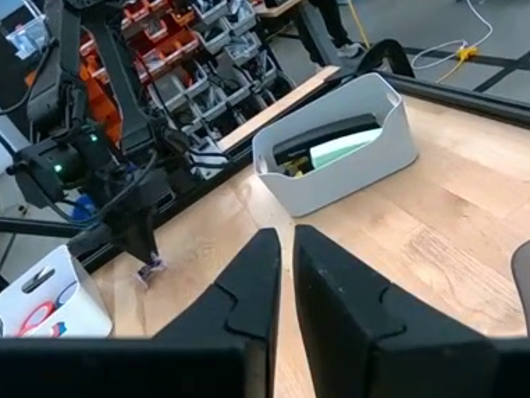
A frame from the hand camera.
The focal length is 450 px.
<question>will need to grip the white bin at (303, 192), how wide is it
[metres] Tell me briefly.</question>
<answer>The span of the white bin at (303, 192) from edge to edge is 0.184 m.</answer>
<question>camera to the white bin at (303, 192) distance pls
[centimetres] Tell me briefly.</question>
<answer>The white bin at (303, 192) has a depth from the camera of 55.7 cm.</answer>
